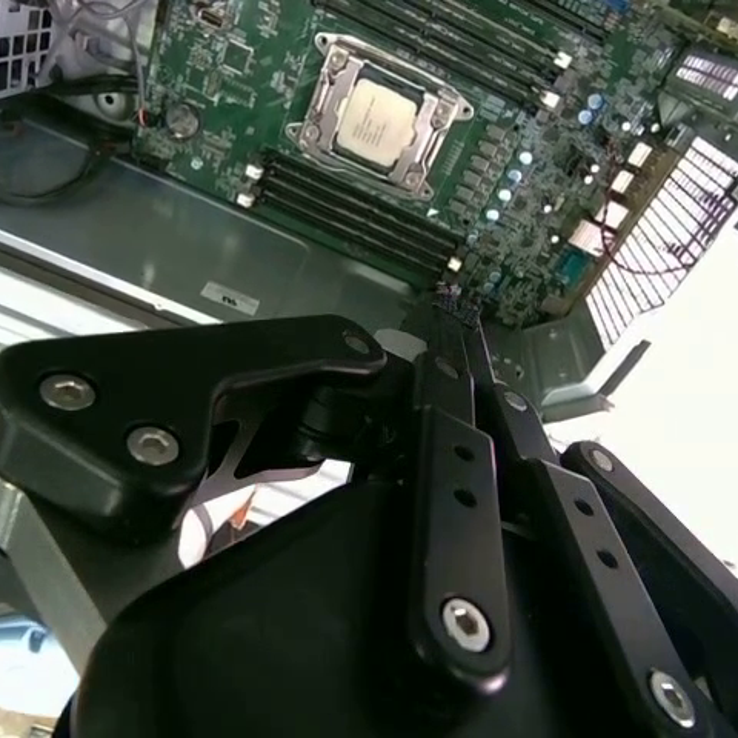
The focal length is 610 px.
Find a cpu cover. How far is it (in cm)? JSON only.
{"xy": [423, 146], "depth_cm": 37.4}
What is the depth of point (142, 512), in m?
0.070
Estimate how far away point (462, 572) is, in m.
0.069
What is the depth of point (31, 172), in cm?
34.1
